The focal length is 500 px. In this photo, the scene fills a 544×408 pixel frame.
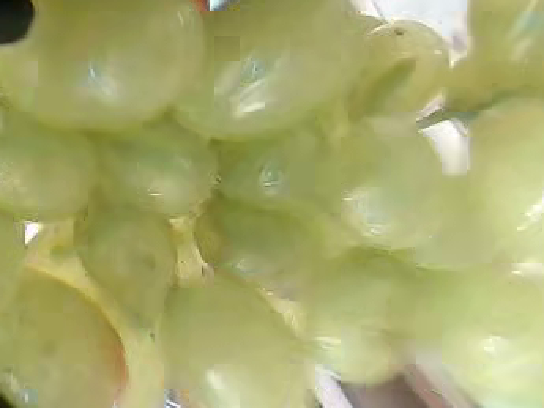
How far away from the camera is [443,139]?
0.087 meters

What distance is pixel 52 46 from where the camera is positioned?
6.4 centimetres

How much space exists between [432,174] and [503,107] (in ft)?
0.045

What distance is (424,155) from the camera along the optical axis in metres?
0.084

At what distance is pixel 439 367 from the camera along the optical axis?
0.282ft

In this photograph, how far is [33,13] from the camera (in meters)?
0.057

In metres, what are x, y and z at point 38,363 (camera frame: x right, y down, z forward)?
(-0.041, 0.029, 0.083)

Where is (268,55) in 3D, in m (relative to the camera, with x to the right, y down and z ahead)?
(-0.001, -0.022, 0.077)

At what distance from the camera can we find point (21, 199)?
0.075m

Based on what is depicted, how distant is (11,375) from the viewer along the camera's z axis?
0.271 feet

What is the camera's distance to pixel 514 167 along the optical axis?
0.082 meters

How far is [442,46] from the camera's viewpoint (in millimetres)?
88

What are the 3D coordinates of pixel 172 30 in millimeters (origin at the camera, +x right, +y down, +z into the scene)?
(-14, -24, 69)
